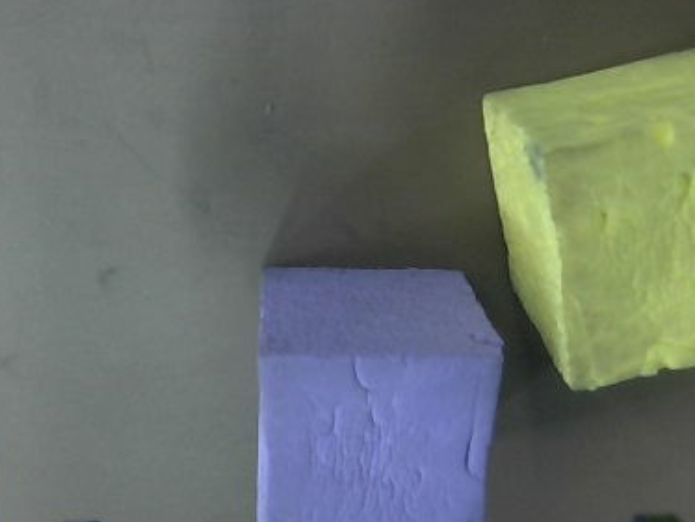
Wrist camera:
the purple block near (x=380, y=420) observed depth:
20 centimetres.
closest to lens, the yellow block near (x=658, y=212) or point (x=192, y=26):
The yellow block near (x=658, y=212).
the yellow block near (x=658, y=212) / the purple block near (x=380, y=420) distance:
8 centimetres.
point (x=437, y=264) camera depth:
25 centimetres.
3D distance between point (x=337, y=251) and point (x=355, y=13):
7 centimetres.
point (x=571, y=274) observed depth:
19 centimetres.
